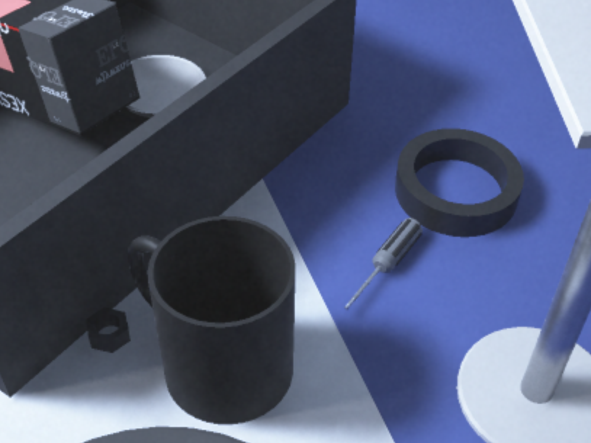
(1) Tell me how far into the scene the nut at pixel (103,321) sits, measured from the camera. [centimetres] Leave out the unit.
Solution: 61.0
(2) What's the depth of the box at pixel (48,51) in this frame? [centimetres] Leave out the unit.
Solution: 66.1
(3) Okay, the point at (416,182) versus the point at (7,318): which one's closer to the camera?
Solution: point at (7,318)
